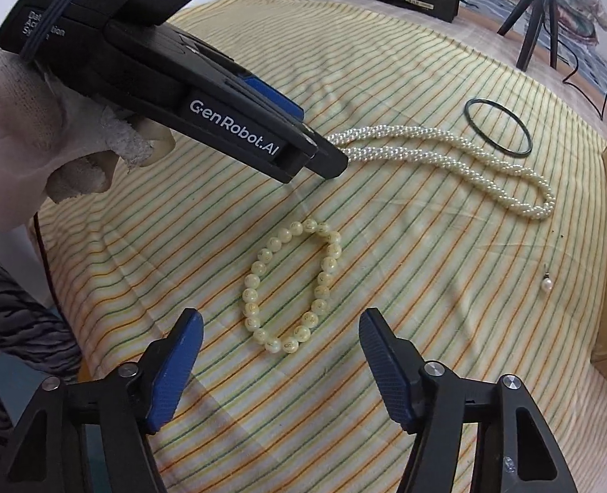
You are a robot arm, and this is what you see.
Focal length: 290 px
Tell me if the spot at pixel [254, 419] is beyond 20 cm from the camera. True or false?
False.
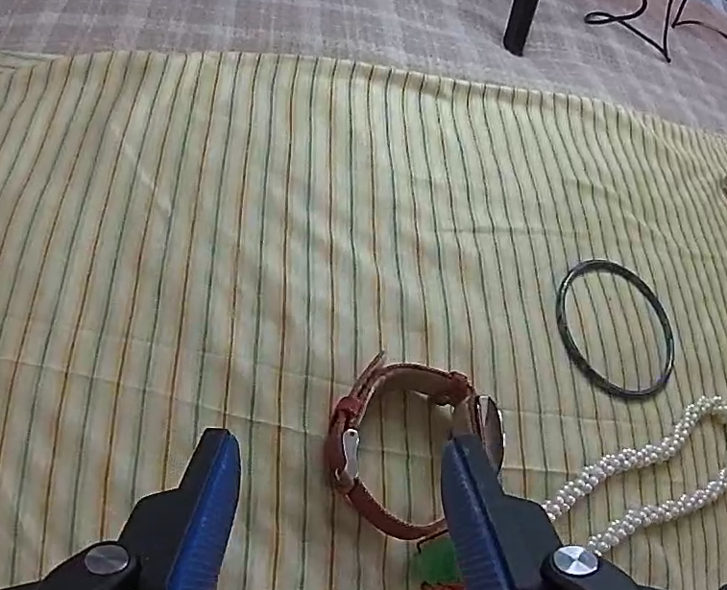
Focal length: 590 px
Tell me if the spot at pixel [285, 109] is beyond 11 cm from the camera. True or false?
True.
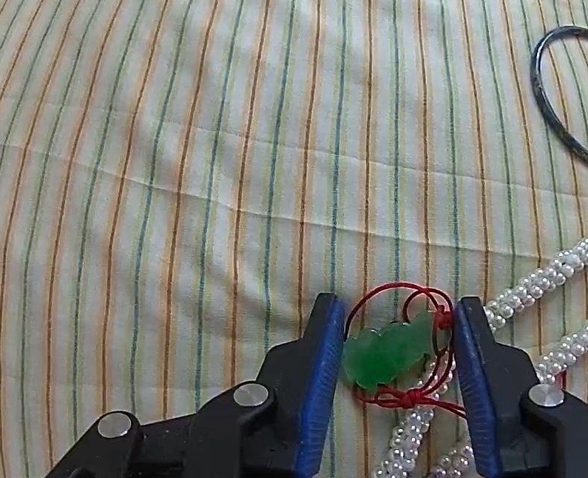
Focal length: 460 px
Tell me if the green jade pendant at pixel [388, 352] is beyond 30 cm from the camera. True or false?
False.
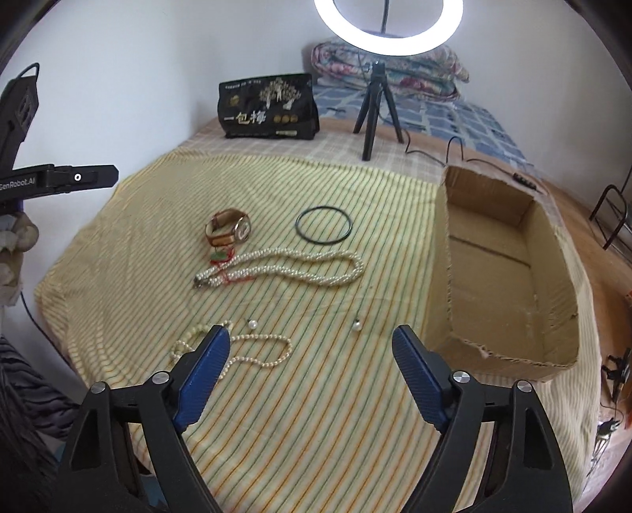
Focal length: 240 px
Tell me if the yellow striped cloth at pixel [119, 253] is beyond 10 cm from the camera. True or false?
True.
